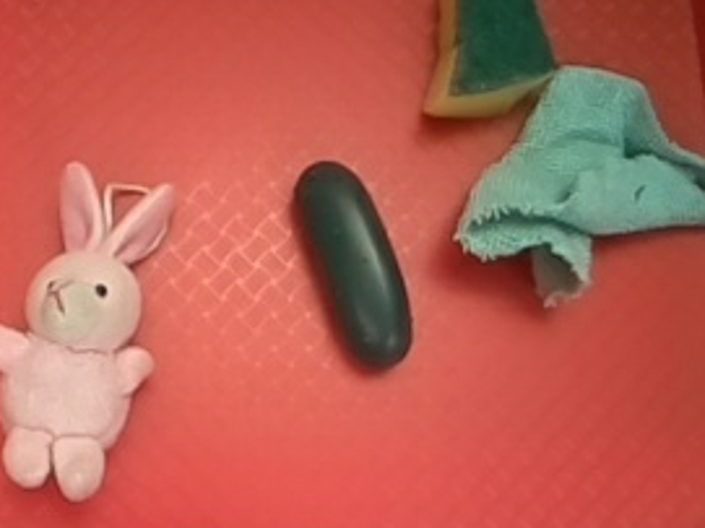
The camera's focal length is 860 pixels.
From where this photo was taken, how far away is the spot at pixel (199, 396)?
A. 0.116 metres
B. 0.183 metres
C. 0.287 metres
C.
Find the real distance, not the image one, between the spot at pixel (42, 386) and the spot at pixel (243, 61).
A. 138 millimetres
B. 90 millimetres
A.
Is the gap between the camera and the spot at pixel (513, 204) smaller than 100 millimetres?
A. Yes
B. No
B.
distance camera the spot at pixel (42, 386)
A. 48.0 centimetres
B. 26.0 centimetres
B.
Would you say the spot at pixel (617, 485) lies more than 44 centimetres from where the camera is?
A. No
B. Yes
A.
